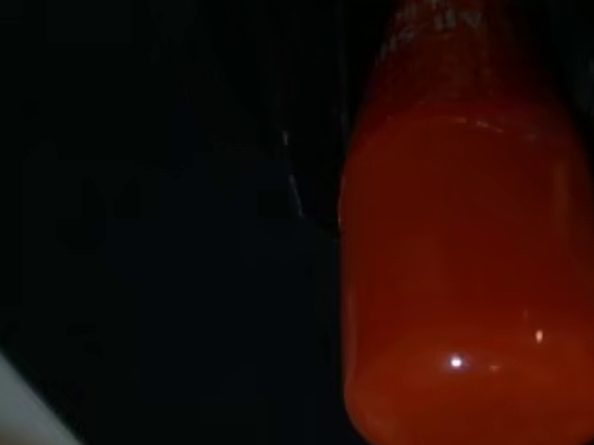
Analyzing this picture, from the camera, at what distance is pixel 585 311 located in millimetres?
60

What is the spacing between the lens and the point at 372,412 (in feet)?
0.21

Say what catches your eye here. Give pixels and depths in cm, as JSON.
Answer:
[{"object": "orange sauce bottle", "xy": [482, 262], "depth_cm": 6.1}]

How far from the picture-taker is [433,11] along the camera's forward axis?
0.247ft

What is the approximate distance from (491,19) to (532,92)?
1.0 centimetres

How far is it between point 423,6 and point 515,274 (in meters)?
0.03

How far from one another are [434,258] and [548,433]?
0.77 inches

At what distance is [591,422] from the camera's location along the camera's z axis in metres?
0.06

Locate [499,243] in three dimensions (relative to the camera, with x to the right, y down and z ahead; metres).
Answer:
(0.017, 0.002, 0.061)

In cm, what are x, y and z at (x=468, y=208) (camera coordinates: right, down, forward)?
(1.5, -0.1, 6.3)

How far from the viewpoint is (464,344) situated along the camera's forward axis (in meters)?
0.06

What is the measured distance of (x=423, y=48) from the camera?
0.237 ft

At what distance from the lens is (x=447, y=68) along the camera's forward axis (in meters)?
0.07

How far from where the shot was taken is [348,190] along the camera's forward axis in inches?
2.75
